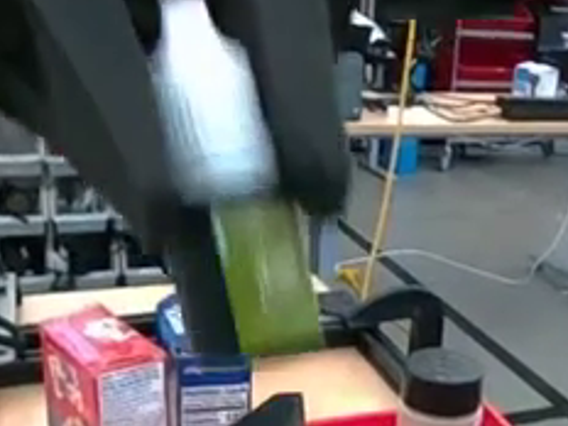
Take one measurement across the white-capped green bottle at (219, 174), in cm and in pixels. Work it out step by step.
Actual size ≈ 1.2 cm
Edge pixels: (179, 187), (272, 157)
Apparent size = √((272 − 179)² + (187 − 157)²) = 98 px
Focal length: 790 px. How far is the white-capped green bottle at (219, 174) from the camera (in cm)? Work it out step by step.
Depth = focal length × actual size ÷ apparent size = 790 × 1.2 ÷ 98 = 9.7 cm
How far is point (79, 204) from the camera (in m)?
2.128
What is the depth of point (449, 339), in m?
2.769
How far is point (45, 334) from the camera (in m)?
0.433
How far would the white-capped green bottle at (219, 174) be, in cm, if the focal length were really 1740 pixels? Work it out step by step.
Depth = focal length × actual size ÷ apparent size = 1740 × 1.2 ÷ 98 = 21.3 cm
